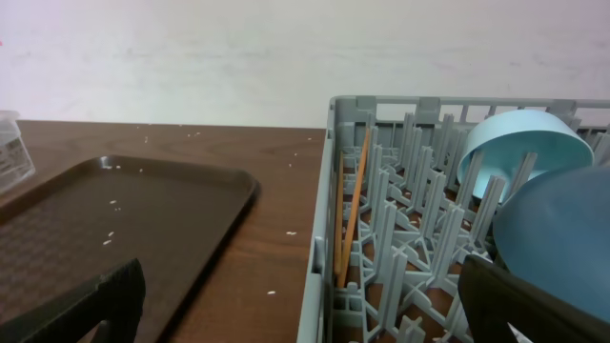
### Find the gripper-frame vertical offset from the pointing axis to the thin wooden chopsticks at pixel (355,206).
It's 10.7 cm down.

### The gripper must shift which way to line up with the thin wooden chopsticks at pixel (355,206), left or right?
The answer is right.

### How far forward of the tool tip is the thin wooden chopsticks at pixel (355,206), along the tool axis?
About 22.3 cm along the axis.

